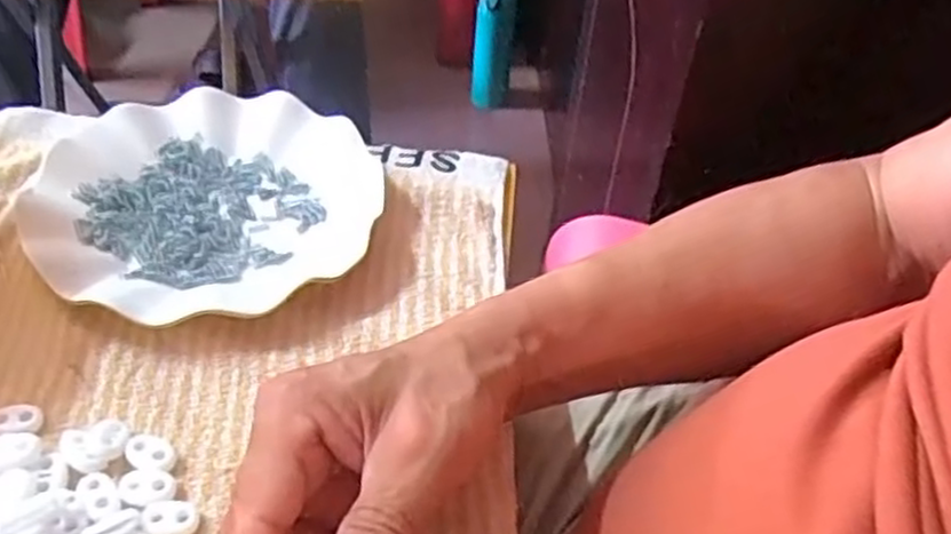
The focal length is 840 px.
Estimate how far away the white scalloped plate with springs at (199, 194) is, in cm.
45.7
